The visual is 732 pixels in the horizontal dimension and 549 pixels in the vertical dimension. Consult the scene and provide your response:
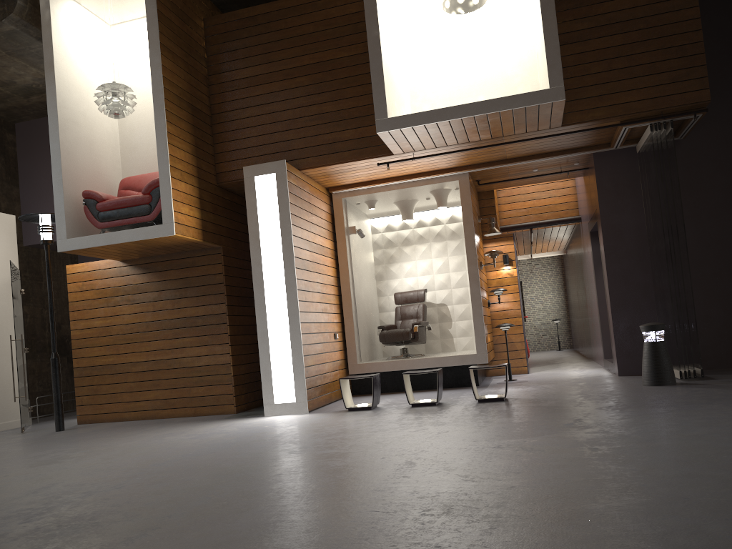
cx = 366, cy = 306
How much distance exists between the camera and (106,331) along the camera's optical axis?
8.85 meters

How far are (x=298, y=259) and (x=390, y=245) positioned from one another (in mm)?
3349

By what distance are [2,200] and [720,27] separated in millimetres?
11011

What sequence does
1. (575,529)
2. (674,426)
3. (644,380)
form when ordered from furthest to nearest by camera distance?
(644,380)
(674,426)
(575,529)

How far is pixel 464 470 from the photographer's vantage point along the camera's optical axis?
3720mm

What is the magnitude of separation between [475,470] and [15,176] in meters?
10.2

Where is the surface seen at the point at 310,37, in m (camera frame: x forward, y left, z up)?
(8.19, 0.72, 3.47)

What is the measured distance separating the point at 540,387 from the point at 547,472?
4.72 meters

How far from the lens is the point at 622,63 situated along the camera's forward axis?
723cm

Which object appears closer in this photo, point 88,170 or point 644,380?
point 644,380

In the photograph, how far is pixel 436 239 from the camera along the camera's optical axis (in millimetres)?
10672

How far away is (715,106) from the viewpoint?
8.25 m

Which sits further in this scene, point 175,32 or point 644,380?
point 175,32

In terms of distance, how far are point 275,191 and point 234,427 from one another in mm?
2879

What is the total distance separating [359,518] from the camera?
9.63 feet

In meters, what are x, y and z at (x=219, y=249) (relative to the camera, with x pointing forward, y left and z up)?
(8.44, 1.95, 0.76)

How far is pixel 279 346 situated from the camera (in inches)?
302

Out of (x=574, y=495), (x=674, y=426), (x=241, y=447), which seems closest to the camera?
(x=574, y=495)

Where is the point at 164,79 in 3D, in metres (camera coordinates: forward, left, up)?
(7.46, 2.37, 2.67)

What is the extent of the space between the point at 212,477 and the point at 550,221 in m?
8.71

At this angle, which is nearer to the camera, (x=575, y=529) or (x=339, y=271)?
(x=575, y=529)

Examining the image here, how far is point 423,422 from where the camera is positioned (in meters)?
5.85

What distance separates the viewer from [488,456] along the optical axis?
4.06 meters
